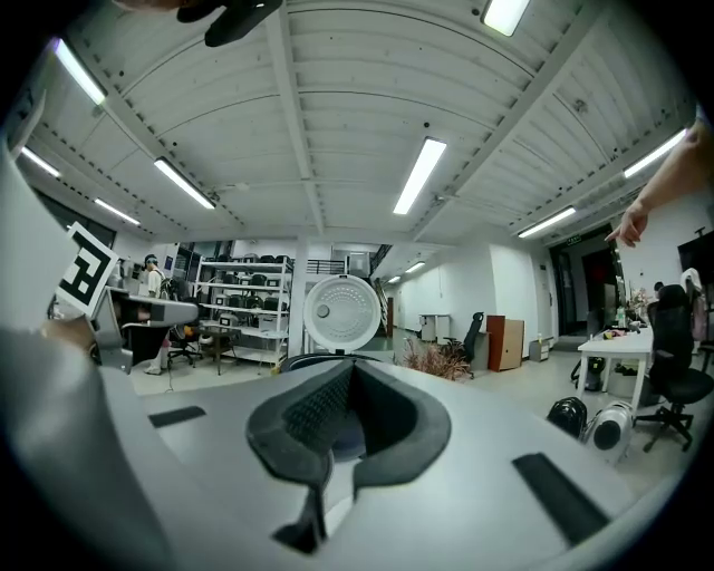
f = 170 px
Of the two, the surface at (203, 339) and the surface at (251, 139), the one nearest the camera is the surface at (251, 139).
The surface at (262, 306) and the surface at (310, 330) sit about 9.1 feet from each other.
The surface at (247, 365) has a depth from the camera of 8.0 feet.
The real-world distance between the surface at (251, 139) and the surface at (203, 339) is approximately 10.7 feet.
